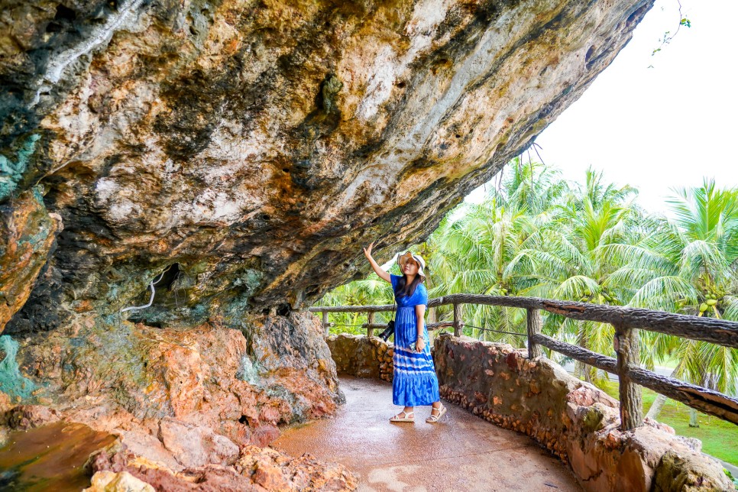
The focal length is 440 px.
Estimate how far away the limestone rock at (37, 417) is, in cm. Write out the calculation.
Endpoints: (7, 418), (60, 415)
Physical span: about 29.9 cm
Apparent span = sqrt((60 - 7)^2 + (418 - 415)^2) = 53 px
Depth = focal length * physical span / apparent span = 440 * 29.9 / 53 = 248.2 cm
